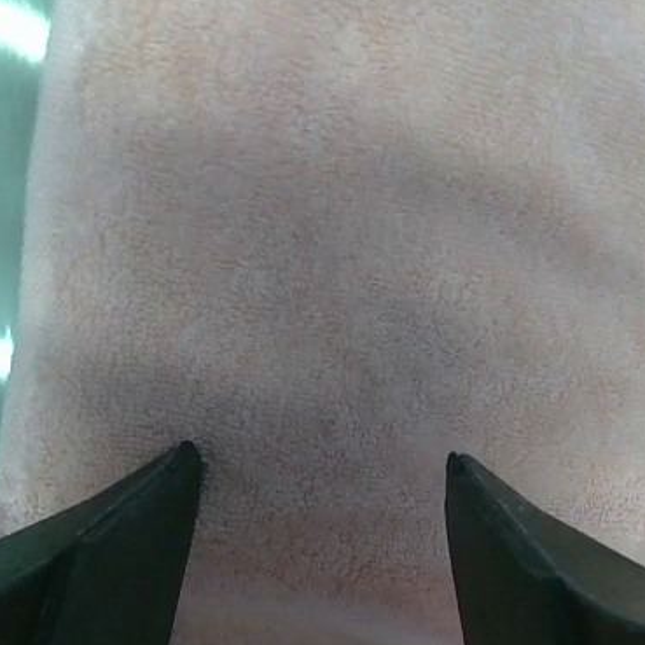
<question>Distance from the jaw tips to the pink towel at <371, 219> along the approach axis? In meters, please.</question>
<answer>It's 0.038m.</answer>
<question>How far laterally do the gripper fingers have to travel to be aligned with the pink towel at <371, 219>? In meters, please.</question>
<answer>Approximately 0.011m right.</answer>
